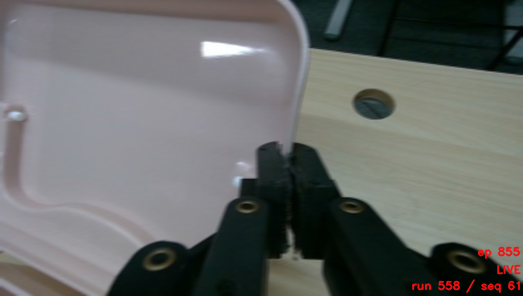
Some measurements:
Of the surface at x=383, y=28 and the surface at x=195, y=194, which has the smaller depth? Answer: the surface at x=195, y=194
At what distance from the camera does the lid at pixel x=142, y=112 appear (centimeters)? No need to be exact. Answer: 20 cm
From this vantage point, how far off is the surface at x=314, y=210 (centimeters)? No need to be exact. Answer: 8 cm
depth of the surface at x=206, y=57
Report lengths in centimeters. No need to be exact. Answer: 18 cm
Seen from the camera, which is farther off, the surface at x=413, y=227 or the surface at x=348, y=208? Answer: the surface at x=413, y=227
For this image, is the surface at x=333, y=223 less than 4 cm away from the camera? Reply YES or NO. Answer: NO
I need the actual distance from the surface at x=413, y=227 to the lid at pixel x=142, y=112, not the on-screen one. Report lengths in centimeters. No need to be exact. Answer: 26 cm
